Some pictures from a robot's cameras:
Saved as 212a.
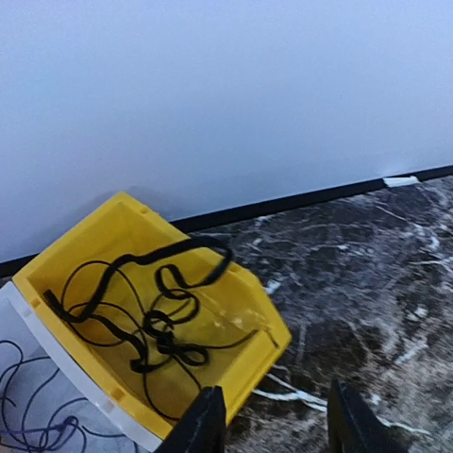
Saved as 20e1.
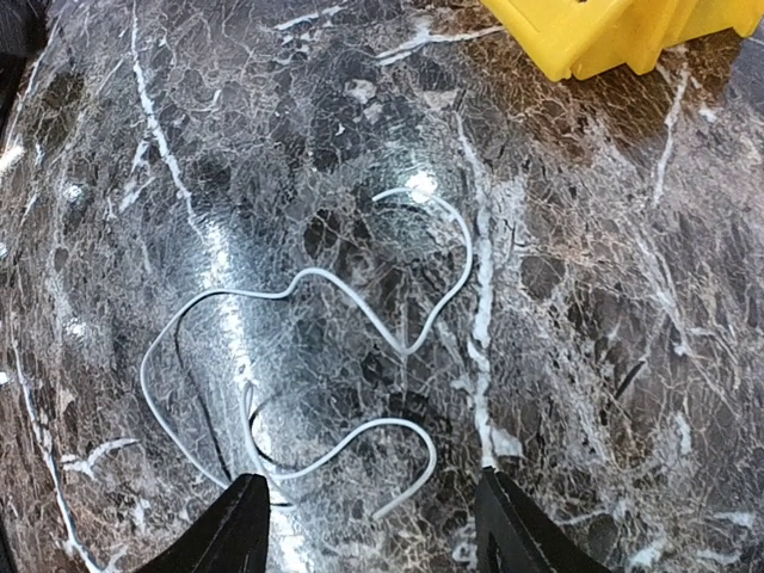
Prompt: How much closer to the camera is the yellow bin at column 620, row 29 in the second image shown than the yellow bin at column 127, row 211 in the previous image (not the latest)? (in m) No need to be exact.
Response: 0.14 m

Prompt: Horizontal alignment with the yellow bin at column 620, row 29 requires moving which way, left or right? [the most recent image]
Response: right

